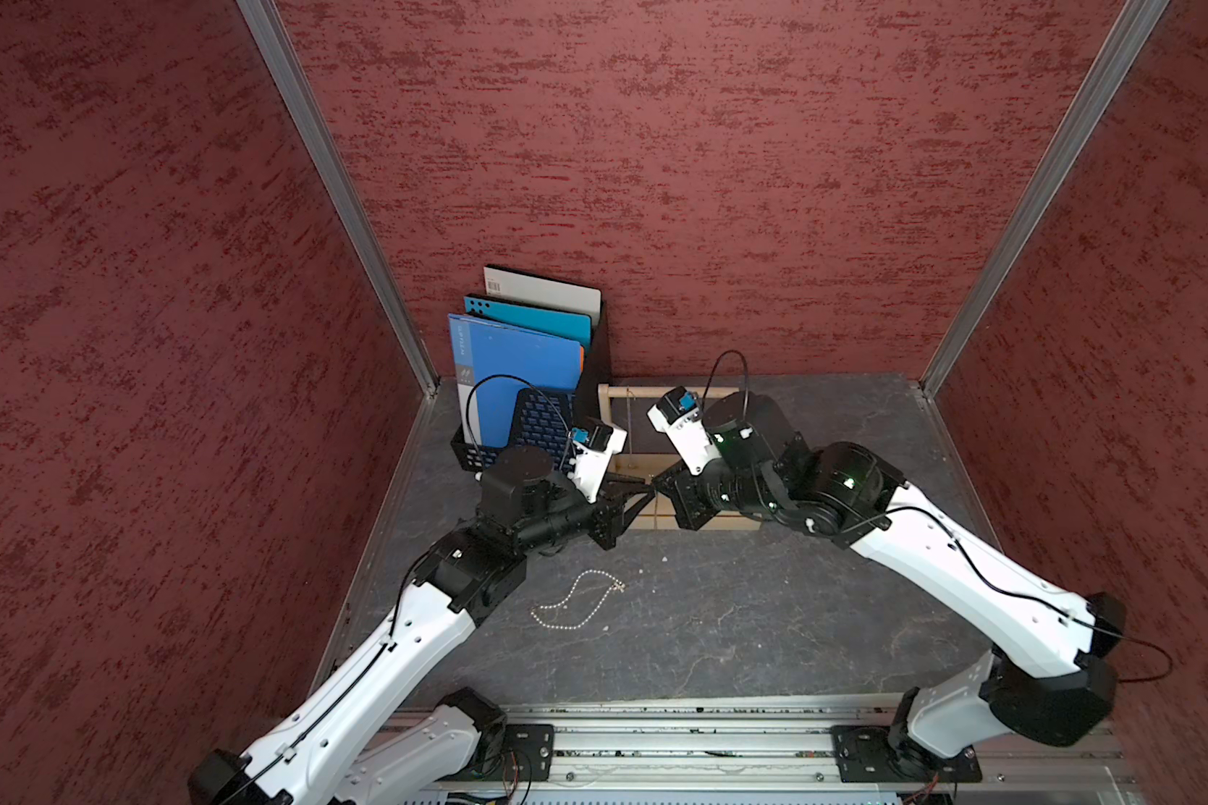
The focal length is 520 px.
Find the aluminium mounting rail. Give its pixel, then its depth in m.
(1017, 756), 0.770 m
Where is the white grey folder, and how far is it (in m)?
(502, 284), 1.013 m
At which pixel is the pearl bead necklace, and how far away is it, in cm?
(620, 586), 91.3 cm
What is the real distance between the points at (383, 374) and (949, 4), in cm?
112.3
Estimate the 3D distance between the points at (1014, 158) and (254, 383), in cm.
122.7
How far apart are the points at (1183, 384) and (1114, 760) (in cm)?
55.1
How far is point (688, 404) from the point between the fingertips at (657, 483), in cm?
14.8
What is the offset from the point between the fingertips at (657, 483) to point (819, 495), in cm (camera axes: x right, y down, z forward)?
13.5, -1.3, -22.8
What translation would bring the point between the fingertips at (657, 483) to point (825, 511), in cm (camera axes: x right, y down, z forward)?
14.0, 0.1, -22.7
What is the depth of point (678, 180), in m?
0.894
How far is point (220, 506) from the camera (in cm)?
67.0
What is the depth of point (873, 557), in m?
0.453
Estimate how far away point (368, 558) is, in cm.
100.0
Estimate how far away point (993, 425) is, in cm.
105.5
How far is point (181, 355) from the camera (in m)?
0.616
